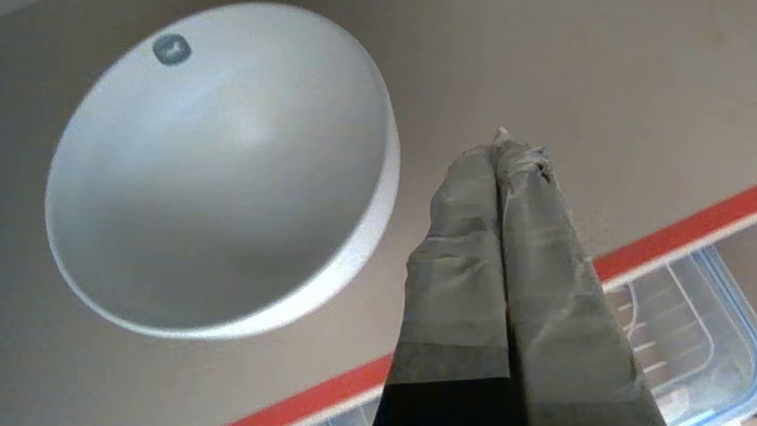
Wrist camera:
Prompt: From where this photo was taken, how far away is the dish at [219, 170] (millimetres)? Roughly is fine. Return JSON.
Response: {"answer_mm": 221}

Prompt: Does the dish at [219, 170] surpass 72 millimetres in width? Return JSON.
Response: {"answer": true}

